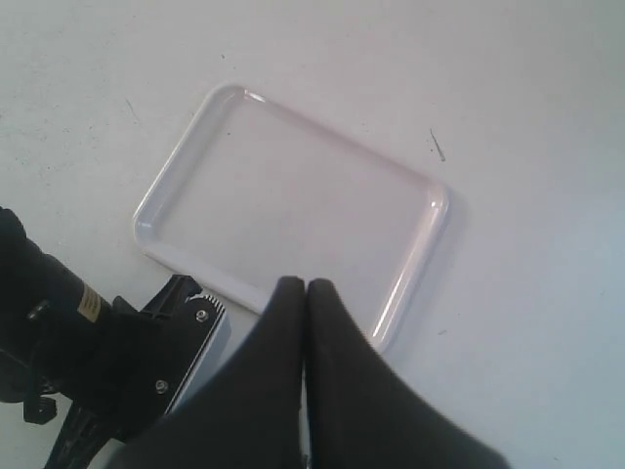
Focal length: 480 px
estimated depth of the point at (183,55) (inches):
20.7
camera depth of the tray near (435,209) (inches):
18.7
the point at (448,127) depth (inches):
19.7
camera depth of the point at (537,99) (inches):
20.0
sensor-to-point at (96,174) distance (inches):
19.3
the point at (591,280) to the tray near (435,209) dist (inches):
6.2
